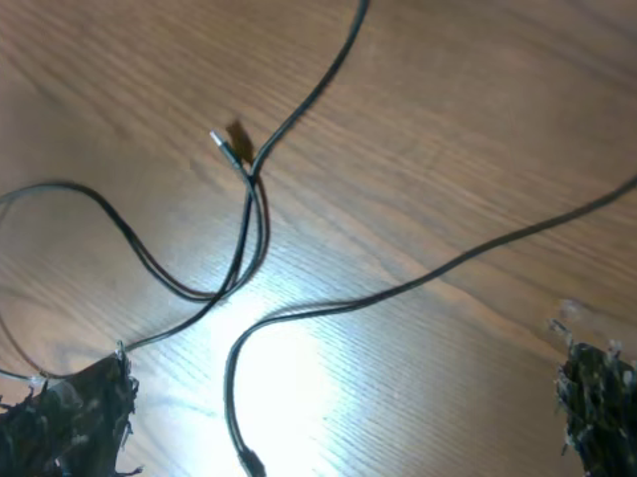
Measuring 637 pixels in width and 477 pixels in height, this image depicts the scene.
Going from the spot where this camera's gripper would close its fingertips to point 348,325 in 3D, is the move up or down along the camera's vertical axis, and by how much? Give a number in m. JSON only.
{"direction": "down", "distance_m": 0.036}

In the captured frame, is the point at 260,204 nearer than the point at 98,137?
Yes

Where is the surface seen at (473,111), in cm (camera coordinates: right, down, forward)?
(11.2, -9.2, 30.7)

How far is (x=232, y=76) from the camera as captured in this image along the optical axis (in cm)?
35.1

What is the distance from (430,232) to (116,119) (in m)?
0.29

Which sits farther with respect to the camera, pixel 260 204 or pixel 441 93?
pixel 260 204

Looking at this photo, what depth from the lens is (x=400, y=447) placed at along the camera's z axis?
346mm

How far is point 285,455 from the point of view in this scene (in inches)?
14.73

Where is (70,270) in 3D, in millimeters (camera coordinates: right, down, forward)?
(-233, 31, 412)

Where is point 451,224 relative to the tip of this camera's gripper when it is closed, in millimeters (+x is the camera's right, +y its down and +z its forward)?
(97, -45, 224)

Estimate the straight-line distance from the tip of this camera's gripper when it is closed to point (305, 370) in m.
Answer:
0.28

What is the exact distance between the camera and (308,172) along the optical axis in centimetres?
34.3

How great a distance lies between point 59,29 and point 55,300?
24.9 centimetres

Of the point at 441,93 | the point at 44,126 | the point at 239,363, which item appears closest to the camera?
the point at 441,93

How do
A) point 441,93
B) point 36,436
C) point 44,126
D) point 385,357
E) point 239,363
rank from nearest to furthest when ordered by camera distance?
1. point 36,436
2. point 441,93
3. point 385,357
4. point 239,363
5. point 44,126

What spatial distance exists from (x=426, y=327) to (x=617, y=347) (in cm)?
13.4

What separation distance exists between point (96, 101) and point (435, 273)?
32.9 cm

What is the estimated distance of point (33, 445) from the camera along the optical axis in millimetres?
69

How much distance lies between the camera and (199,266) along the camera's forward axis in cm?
37.7

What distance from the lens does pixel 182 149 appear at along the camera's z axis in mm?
369

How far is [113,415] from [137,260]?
325 mm

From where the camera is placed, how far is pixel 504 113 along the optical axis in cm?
30.2

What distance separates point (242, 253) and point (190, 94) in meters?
0.14

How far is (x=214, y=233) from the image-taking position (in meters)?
0.37

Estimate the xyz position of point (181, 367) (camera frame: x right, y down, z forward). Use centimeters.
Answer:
(-12.3, 11.7, 39.2)

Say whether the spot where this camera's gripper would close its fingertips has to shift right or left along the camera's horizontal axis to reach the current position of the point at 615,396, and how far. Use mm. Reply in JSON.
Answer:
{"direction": "right", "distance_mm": 49}

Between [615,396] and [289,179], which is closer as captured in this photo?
[615,396]
